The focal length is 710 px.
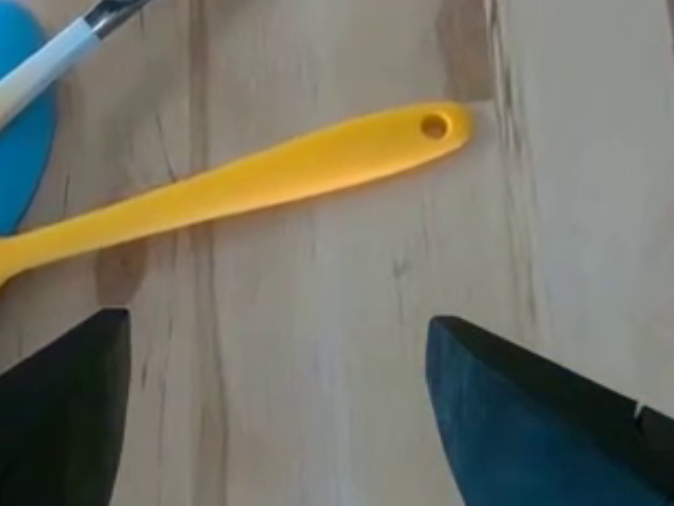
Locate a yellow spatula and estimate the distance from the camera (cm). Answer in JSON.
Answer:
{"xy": [162, 208], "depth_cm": 19.7}

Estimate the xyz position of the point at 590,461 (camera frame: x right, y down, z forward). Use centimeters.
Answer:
(2.3, 2.0, 7.2)

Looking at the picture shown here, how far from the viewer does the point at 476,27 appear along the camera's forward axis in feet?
0.675

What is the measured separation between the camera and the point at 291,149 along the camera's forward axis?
7.77 inches

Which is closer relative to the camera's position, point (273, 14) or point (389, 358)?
point (389, 358)

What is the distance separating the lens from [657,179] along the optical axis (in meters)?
0.193

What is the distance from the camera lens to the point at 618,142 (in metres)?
0.196

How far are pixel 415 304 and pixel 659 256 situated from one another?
0.060 metres

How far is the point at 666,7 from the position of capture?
0.654 feet

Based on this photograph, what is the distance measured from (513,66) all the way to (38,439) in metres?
0.171

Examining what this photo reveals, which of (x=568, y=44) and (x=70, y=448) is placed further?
(x=568, y=44)

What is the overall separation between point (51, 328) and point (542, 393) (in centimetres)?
16.7

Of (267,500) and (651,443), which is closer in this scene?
(651,443)

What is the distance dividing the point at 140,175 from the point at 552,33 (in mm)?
124

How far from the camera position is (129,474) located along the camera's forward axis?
0.198 metres

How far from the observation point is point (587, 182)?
0.640ft

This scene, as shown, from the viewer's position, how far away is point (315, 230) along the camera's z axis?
0.202m

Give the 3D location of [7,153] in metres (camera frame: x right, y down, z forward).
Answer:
(-0.103, -0.031, 0.207)
